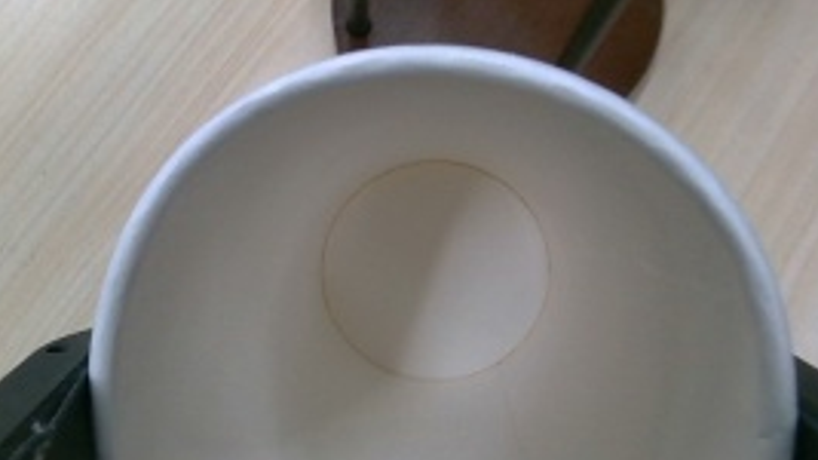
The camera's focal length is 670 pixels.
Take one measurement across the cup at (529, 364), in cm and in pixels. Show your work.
Physical size ≈ 7.7 cm
Opposite edges: (90, 364), (791, 364)
Size in pixels = 791 - 90 = 701 px
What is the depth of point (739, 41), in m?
0.22
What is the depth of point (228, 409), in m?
0.10
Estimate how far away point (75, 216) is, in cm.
22.2
